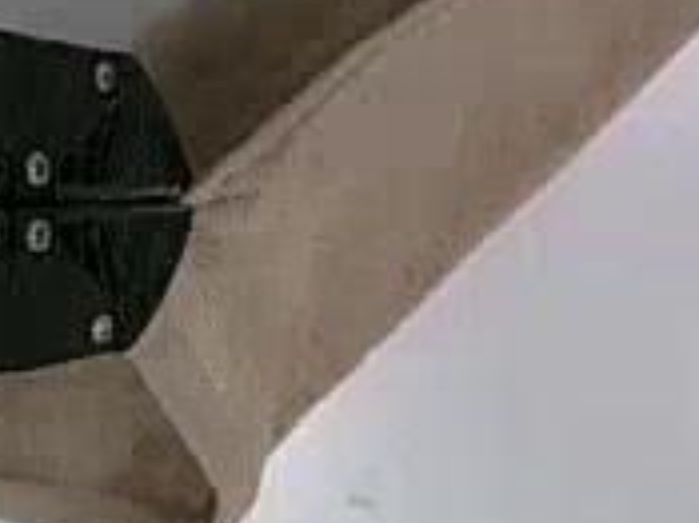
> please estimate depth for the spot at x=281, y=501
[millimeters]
363
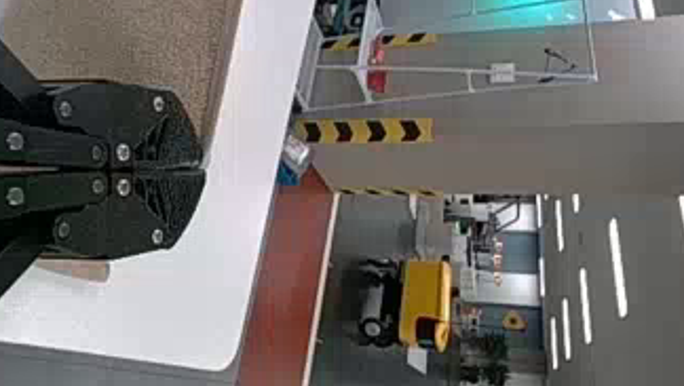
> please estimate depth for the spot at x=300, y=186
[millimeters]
2835
